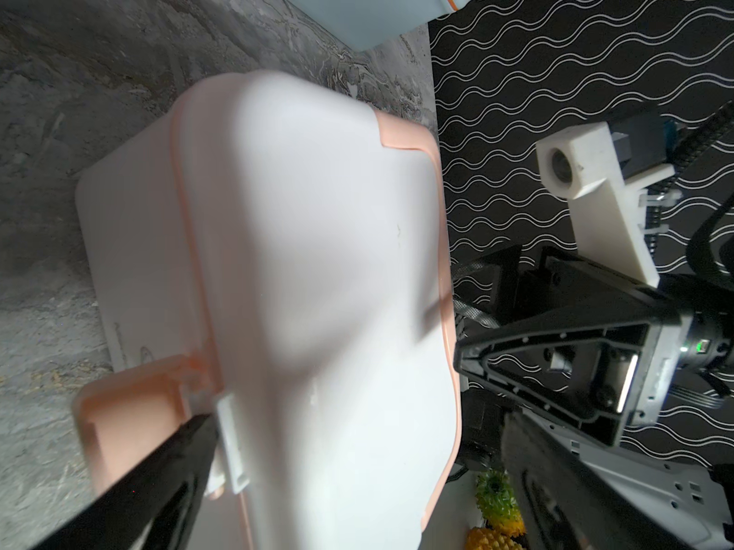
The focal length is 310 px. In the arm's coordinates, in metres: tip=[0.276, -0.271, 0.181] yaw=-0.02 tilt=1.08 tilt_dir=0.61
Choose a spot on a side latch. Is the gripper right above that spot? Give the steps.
Side latch: pixel (230, 437)
Going straight down, the gripper lands at: (320, 421)
Offset right in the image ≈ -0.022 m
Offset up in the image ≈ -0.001 m
Image right, in the arm's axes = (cos(yaw), sin(yaw)) = (cos(-0.02), sin(-0.02)) = (1.000, -0.020)
Image up, in the arm's axes = (-sin(yaw), cos(yaw)) = (0.020, 1.000)
Move = offset right × image right + offset up × image up = -0.022 × (1.000, -0.020) + (-0.001) × (0.020, 1.000) = (-0.022, -0.001) m
Target = tip + move = (0.276, -0.271) + (-0.022, -0.001) = (0.254, -0.272) m
Length of the move = √((-0.022)² + (-0.001)²) = 0.022 m
Lined up (within 0.02 m)? 0.022 ≥ 0.02, so no
